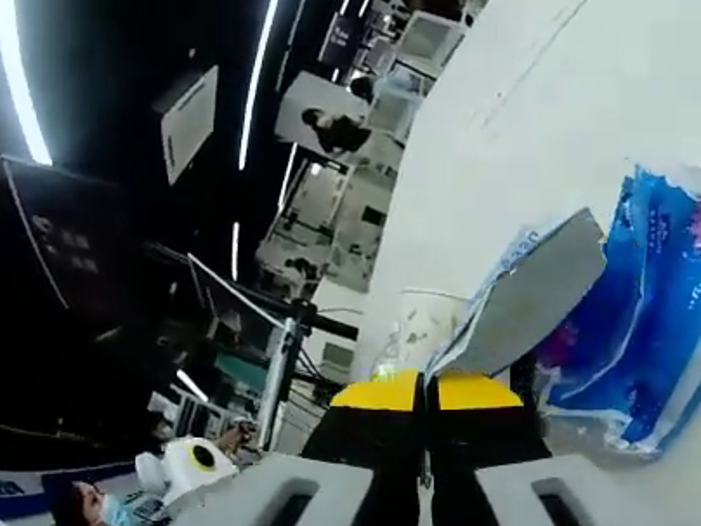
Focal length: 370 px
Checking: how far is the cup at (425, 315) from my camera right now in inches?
12.5 inches.
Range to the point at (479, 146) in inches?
18.8 inches.
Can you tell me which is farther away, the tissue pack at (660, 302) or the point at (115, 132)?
The point at (115, 132).
